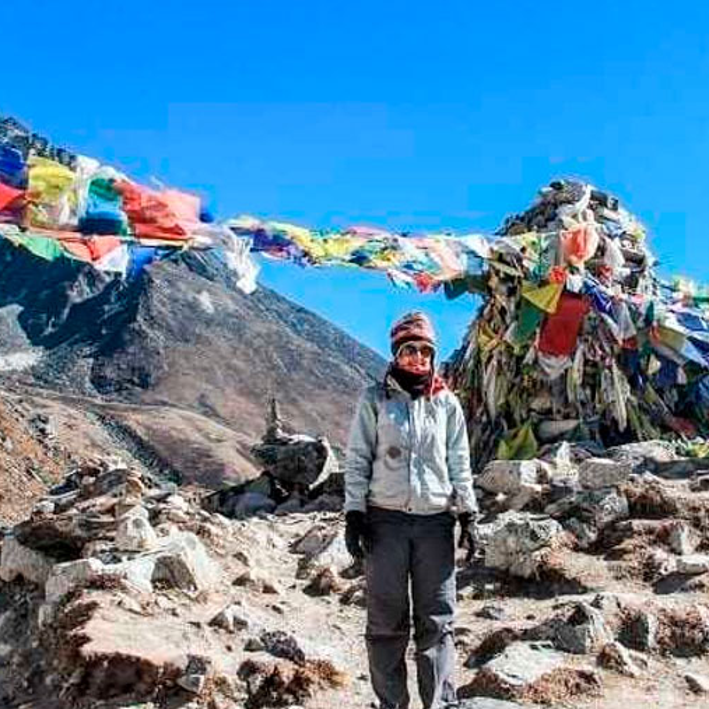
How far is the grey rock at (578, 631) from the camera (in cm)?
493.0
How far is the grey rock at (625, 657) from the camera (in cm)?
477.0
